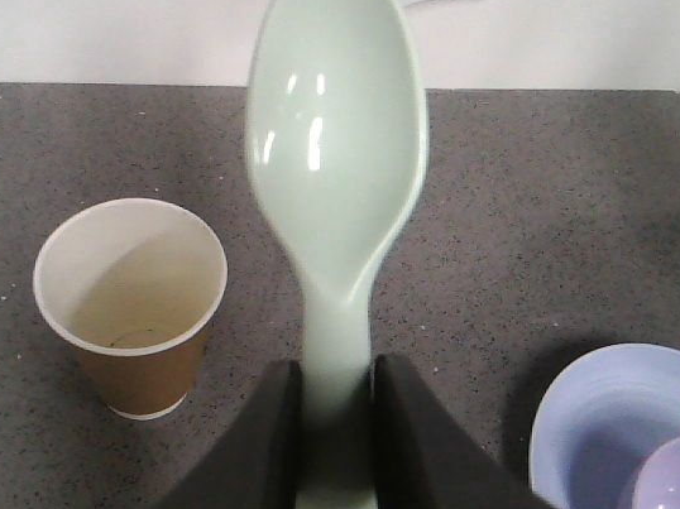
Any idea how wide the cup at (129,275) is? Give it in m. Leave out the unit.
0.084
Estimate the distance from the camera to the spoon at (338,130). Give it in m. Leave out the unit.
0.132
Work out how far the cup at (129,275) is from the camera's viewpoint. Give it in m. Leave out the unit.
0.364
